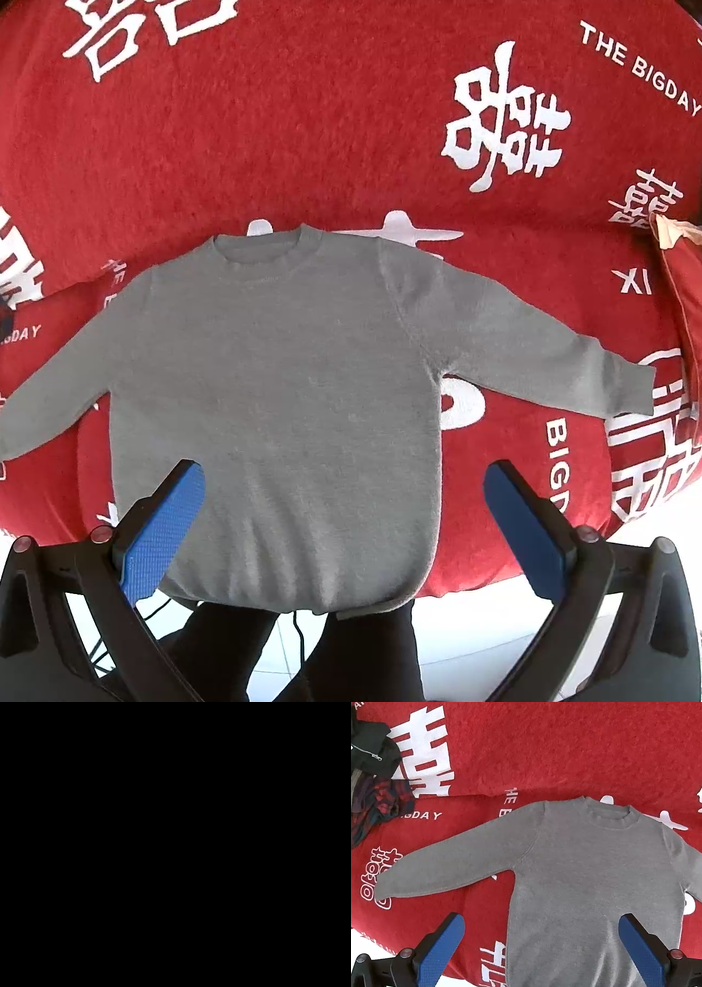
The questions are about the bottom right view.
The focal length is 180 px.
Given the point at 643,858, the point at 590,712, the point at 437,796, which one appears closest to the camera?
the point at 590,712

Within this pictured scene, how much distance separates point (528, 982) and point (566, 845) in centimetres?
22.6

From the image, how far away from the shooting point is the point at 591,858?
28.5 cm

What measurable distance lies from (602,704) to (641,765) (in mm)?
122

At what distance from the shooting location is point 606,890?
0.258m

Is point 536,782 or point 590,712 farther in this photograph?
point 536,782

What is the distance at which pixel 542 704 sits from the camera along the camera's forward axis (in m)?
0.207

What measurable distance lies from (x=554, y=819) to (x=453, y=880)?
8.00 inches

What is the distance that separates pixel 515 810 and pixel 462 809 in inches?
4.36

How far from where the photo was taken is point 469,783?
0.341 metres

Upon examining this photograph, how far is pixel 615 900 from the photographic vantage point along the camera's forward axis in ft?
0.817

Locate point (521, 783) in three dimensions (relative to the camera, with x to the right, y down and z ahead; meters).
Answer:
(-0.011, -0.114, 0.333)

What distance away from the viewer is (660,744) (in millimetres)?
204

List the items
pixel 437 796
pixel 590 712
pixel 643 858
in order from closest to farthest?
1. pixel 590 712
2. pixel 643 858
3. pixel 437 796

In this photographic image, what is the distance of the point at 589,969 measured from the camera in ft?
0.694

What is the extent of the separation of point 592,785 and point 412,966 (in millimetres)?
343

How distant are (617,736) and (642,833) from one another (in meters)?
0.181

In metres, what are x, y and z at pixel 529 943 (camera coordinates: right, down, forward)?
(0.003, 0.140, 0.239)

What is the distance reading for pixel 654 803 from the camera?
299 mm

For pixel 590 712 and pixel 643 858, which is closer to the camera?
pixel 590 712

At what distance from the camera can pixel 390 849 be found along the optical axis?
0.322m

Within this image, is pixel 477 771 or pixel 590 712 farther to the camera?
pixel 477 771

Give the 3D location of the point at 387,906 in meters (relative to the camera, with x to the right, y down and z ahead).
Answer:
(-0.287, 0.119, 0.288)
